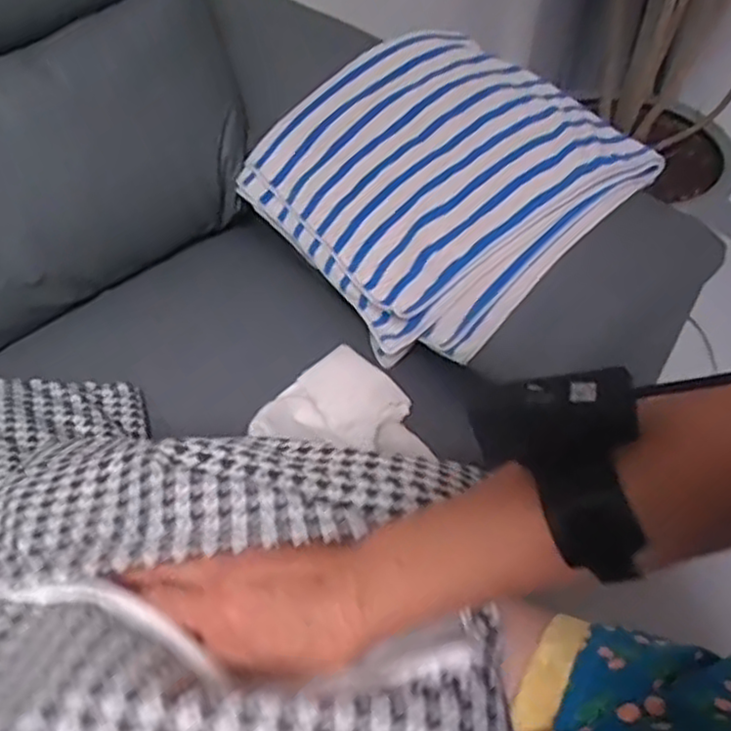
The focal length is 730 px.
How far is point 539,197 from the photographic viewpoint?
69.5 centimetres

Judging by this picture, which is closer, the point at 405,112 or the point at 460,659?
the point at 460,659

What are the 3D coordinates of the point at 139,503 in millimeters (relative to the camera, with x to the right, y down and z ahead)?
(-134, 82, 431)

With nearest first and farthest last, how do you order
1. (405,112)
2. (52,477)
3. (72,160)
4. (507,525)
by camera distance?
(507,525)
(52,477)
(72,160)
(405,112)

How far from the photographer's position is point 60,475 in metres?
0.47

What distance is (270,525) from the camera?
41.1 cm

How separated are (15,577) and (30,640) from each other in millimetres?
48

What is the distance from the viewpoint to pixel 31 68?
70.3 centimetres

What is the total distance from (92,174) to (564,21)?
0.92m

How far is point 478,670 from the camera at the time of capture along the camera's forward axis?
366 millimetres

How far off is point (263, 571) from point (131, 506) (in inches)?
4.21

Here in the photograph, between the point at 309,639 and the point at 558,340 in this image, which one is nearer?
the point at 309,639

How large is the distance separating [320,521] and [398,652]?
0.268 feet

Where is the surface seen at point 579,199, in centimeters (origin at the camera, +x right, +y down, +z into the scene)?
(20.4, -15.8, 69.4)

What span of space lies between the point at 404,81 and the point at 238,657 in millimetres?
629

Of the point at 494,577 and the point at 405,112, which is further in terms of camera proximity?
the point at 405,112

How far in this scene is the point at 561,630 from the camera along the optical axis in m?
0.45

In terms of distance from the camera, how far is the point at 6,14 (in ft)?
2.24

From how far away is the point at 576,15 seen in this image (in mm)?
1216

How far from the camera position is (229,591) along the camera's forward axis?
0.37 metres

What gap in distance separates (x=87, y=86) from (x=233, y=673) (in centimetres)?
59.1

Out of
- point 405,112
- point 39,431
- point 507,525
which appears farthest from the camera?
point 405,112

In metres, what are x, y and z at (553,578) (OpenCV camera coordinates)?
(0.086, 0.097, 0.332)
